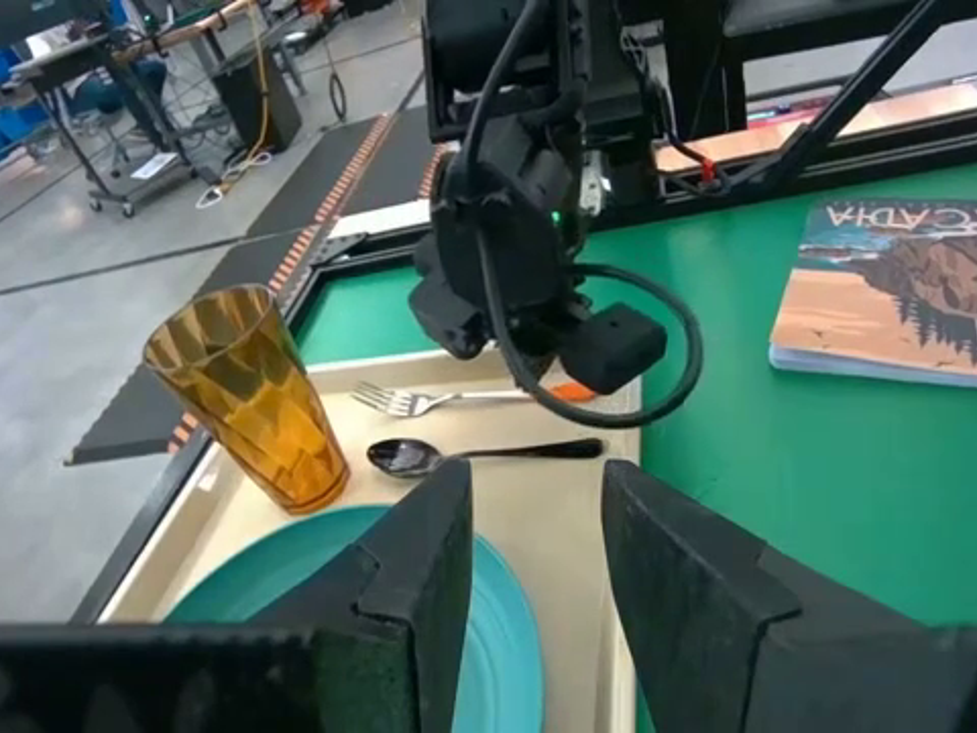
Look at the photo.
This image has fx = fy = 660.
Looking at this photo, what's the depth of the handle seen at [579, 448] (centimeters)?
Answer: roughly 46.7 cm
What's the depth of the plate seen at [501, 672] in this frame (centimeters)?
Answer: roughly 34.7 cm
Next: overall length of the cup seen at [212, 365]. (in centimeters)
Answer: roughly 17.5 cm
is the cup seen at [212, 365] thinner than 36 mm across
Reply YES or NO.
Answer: NO
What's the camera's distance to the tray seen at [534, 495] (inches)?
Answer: roughly 17.8 in
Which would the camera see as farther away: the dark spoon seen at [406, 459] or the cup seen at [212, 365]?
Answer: the dark spoon
